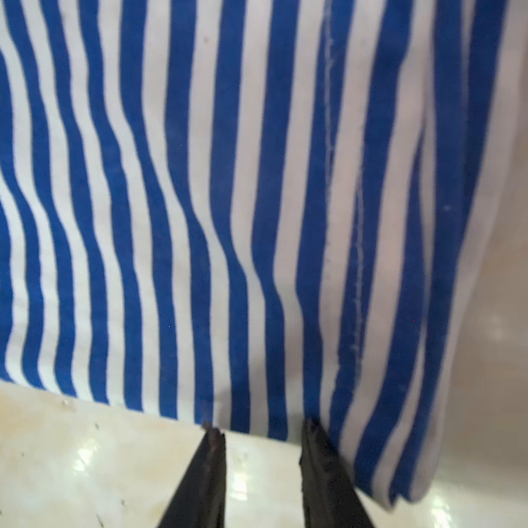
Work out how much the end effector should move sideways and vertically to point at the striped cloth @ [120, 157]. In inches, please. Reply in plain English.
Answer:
Move 1.4 inches to the left and 2.6 inches up to align with the striped cloth.
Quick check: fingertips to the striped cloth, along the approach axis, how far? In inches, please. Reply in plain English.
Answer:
0.9 inches from the fingertips.
